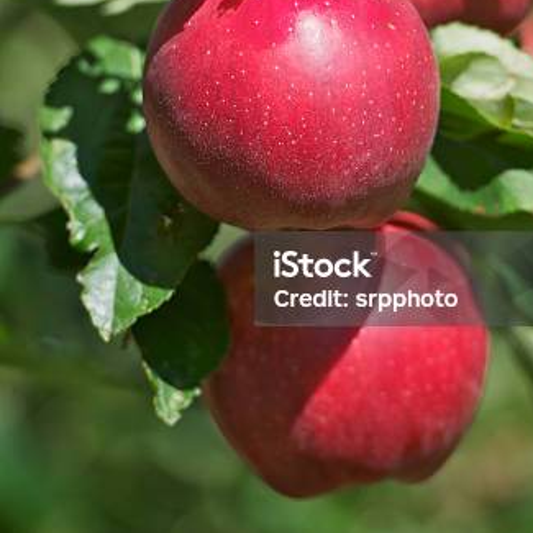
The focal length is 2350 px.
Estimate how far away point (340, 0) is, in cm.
58.5
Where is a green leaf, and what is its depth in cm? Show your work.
Location: (117, 189)
Opposite edges: (84, 51), (143, 314)
Apparent size = sqrt((143 - 84)^2 + (314 - 51)^2) = 270 px
Real size: about 7.3 cm
Distance from the camera = focal length * real size / apparent size = 2350 * 7.3 / 270 = 63.5 cm
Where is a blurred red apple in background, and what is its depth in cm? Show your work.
Location: (350, 384)
Opposite edges: (212, 414), (487, 351)
Apparent size = sqrt((487 - 212)^2 + (414 - 351)^2) = 282 px
Real size: about 8.2 cm
Distance from the camera = focal length * real size / apparent size = 2350 * 8.2 / 282 = 68.3 cm
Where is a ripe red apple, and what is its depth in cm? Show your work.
Location: (292, 97)
Opposite edges: (145, 81), (437, 110)
Apparent size = sqrt((437 - 145)^2 + (110 - 81)^2) = 293 px
Real size: about 7.3 cm
Distance from the camera = focal length * real size / apparent size = 2350 * 7.3 / 293 = 58.5 cm
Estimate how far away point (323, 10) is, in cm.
58.1
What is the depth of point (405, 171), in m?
0.60
